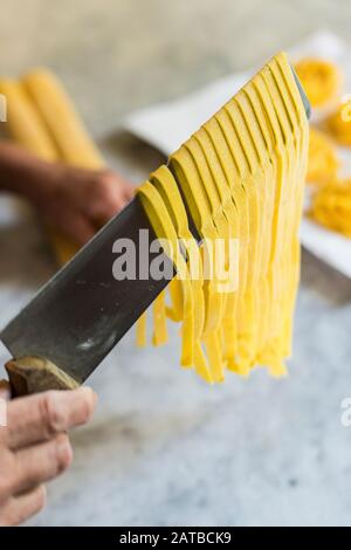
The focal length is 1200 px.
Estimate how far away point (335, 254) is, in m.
1.057
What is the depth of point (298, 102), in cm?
80.1
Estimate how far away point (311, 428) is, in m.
0.930
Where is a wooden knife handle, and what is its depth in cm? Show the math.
Pixel: (36, 376)
Endpoints: (7, 372), (78, 383)
Size in pixels = √((78 - 7)² + (383 - 372)²) = 72 px
Actual size ≈ 4.5 cm
Distance from the camera = focal length · actual size / size in pixels = 1200 · 4.5 / 72 = 75.0 cm
